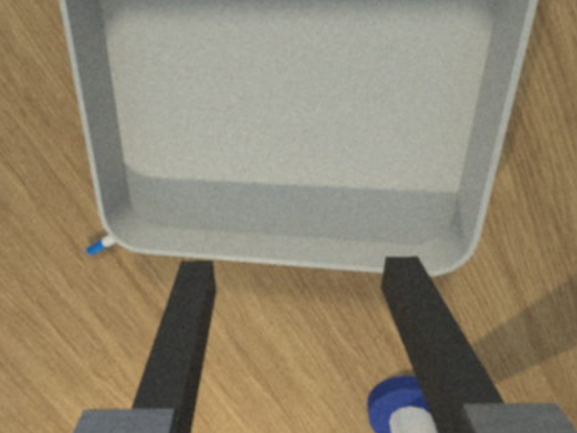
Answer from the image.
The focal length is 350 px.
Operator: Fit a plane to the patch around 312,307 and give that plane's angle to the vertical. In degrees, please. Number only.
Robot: 90
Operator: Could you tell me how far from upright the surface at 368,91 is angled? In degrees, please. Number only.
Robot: 90
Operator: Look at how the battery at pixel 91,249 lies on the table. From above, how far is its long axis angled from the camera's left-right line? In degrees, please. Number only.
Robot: 30
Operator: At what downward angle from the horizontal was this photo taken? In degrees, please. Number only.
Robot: 65
